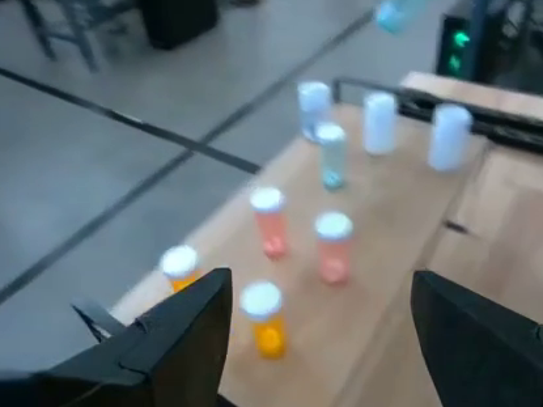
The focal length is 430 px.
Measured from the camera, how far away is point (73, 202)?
2133 mm

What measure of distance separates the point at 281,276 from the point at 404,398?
0.190m

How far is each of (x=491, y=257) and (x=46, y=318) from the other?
1.614 meters

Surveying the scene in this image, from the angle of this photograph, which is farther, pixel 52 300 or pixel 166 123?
pixel 166 123

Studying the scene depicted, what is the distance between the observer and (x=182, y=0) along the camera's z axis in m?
3.241

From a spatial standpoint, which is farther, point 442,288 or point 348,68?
point 348,68

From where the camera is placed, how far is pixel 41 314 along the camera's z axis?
1.638 m

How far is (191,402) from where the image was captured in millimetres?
73

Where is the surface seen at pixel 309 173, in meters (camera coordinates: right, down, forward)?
(0.042, -0.033, 0.464)

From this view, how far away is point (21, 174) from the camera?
2359 mm

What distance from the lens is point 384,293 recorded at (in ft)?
1.110

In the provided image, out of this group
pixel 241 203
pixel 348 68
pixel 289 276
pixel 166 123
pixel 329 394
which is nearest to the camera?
pixel 329 394

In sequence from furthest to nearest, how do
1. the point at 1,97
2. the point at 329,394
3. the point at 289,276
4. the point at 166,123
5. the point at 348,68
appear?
the point at 1,97, the point at 348,68, the point at 166,123, the point at 289,276, the point at 329,394

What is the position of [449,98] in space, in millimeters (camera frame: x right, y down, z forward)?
(335, -196, 784)

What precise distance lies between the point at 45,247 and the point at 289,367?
6.247 feet

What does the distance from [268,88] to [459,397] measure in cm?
281.5

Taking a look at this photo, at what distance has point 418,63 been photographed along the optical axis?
2.802m

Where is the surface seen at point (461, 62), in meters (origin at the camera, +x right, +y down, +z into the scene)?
(0.829, -0.616, 1.820)

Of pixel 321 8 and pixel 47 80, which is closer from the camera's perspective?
pixel 47 80

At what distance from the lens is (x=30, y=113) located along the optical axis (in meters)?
2.875

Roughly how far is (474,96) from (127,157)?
195.6 centimetres

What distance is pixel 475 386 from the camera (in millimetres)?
76

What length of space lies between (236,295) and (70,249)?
5.758 feet
